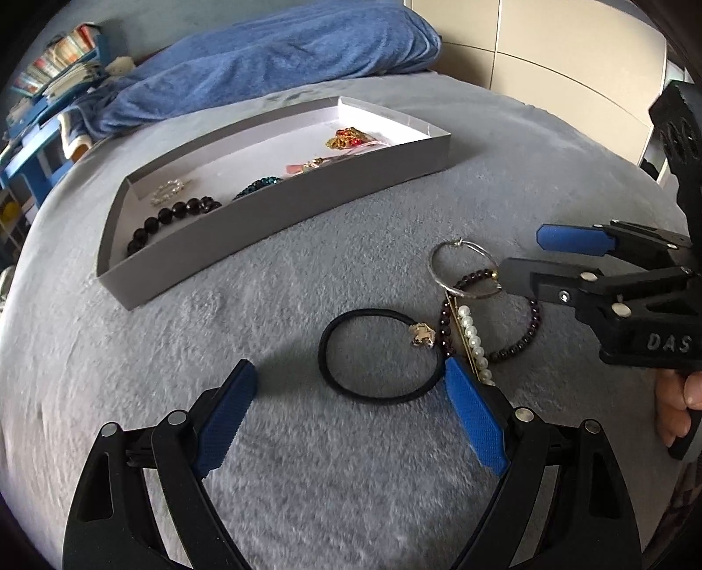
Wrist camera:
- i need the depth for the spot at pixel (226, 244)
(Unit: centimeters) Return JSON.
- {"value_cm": 15.1}
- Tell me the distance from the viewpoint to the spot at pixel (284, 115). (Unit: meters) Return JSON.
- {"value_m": 0.273}
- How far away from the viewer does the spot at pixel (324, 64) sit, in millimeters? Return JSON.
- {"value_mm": 632}
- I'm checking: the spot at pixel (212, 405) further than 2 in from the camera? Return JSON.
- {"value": true}
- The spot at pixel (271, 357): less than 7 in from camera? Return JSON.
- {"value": true}
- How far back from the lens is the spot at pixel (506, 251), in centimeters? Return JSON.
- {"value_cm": 15.8}
